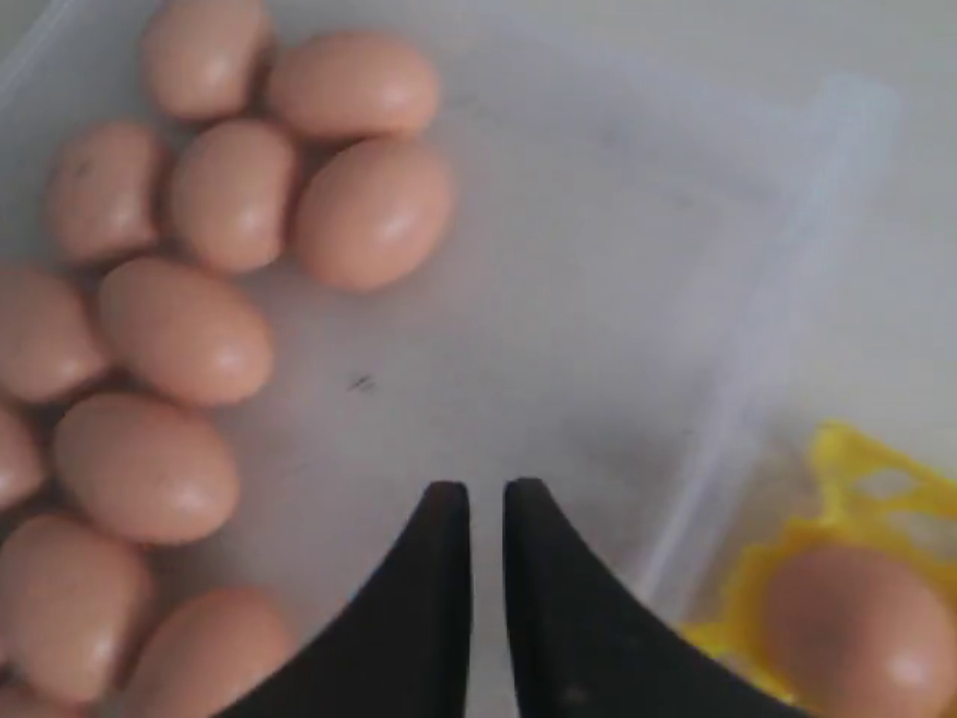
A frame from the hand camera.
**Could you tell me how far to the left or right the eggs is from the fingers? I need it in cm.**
left: 3

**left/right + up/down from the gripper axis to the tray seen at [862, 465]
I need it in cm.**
right: 11, down: 4

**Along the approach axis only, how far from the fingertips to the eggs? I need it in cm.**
12

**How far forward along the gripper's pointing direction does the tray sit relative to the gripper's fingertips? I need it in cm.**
9

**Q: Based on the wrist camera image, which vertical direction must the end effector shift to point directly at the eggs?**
up

